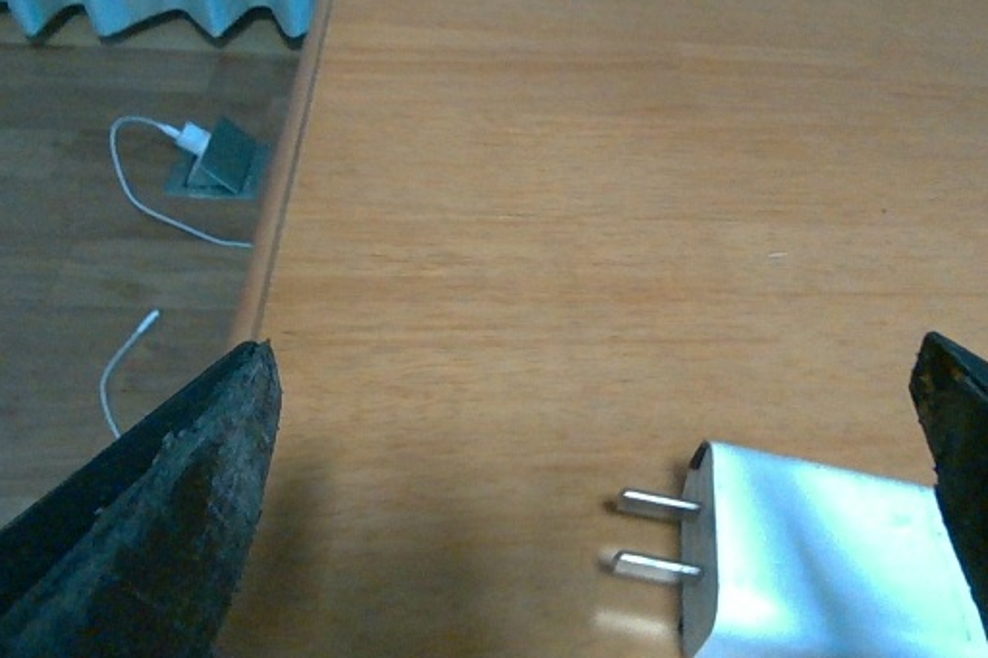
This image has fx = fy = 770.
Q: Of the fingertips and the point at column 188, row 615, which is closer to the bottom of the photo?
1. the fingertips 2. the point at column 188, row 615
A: 2
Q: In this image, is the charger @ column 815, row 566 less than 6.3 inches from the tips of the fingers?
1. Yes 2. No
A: 1
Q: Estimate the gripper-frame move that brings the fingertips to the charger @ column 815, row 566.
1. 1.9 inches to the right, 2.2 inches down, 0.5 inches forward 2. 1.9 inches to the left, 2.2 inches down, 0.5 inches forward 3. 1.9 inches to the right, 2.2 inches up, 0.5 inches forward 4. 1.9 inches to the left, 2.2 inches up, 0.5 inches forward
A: 1
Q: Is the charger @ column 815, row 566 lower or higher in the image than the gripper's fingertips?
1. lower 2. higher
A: 1
